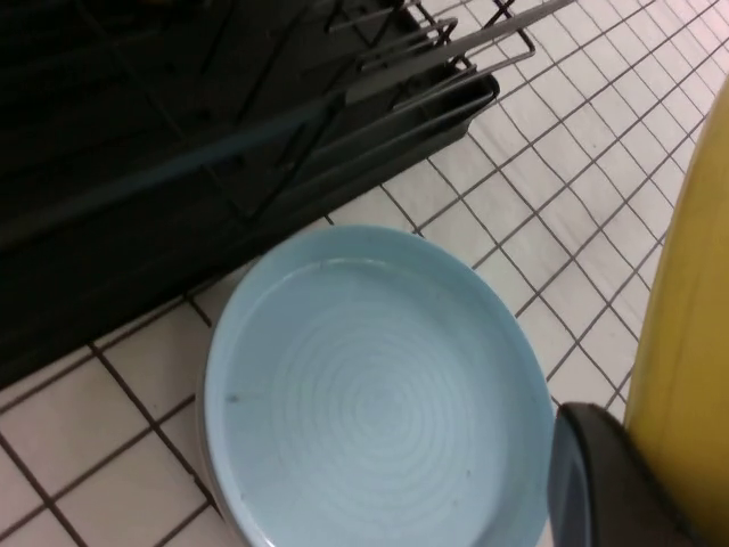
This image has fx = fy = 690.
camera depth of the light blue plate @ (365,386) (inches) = 13.1
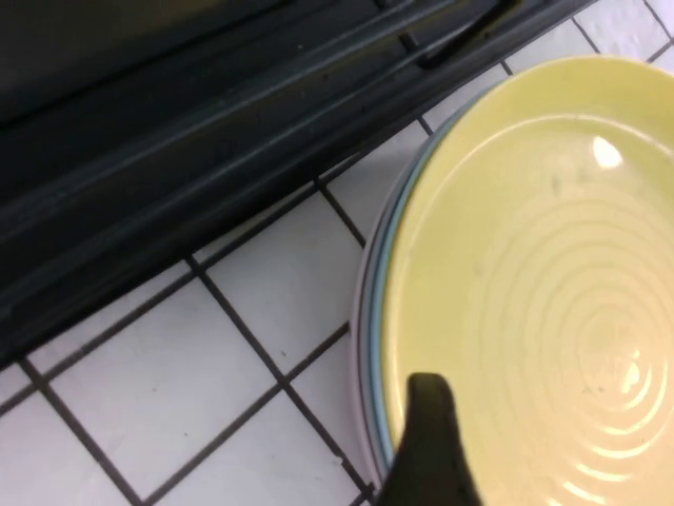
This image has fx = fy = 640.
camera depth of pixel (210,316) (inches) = 7.0
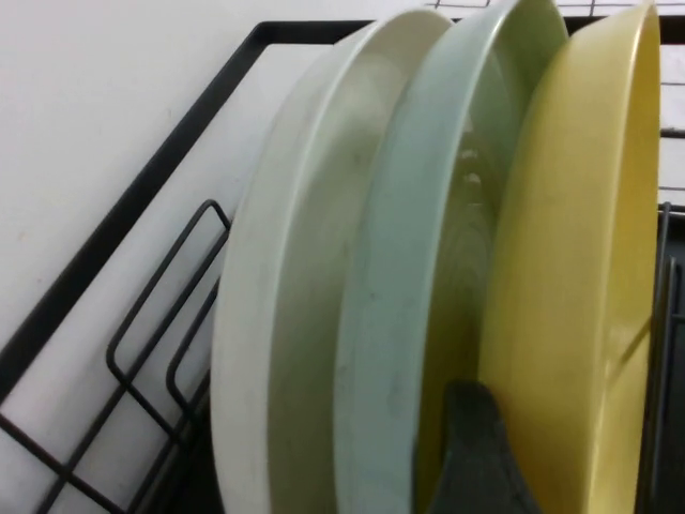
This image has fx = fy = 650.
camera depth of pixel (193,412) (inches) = 12.9
